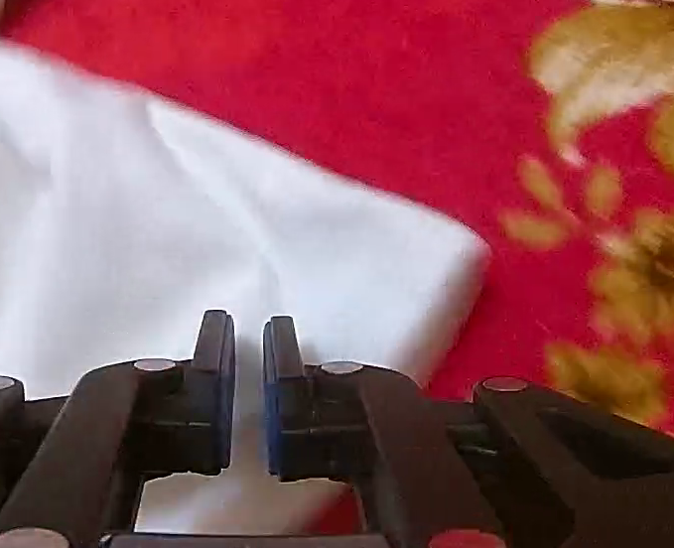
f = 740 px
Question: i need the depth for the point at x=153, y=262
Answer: 170 millimetres

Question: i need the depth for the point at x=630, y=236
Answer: 178 millimetres

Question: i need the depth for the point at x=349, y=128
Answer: 204 millimetres

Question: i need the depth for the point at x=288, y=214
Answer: 170 millimetres

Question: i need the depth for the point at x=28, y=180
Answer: 182 millimetres

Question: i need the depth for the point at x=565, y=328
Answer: 176 millimetres

